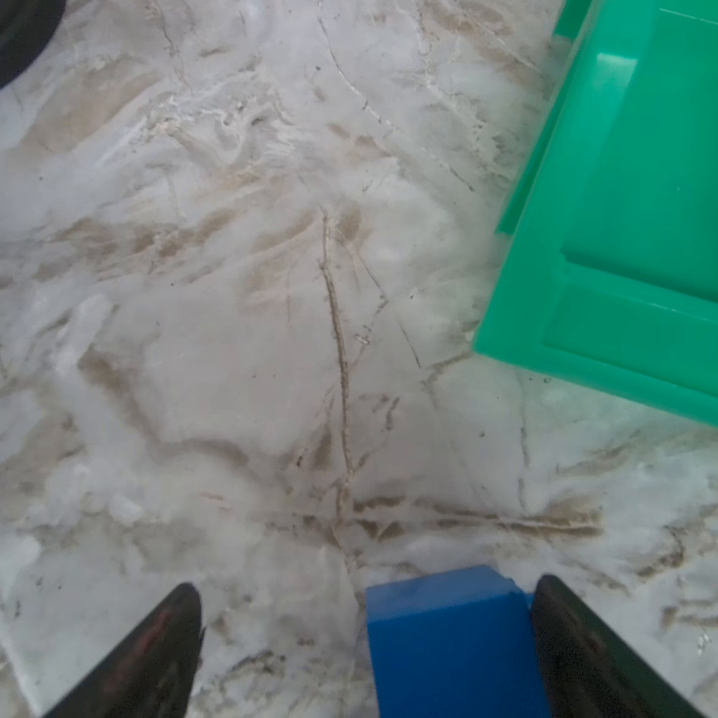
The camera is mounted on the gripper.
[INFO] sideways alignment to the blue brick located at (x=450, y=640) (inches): right 0.7
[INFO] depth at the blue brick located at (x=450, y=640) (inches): 3.5
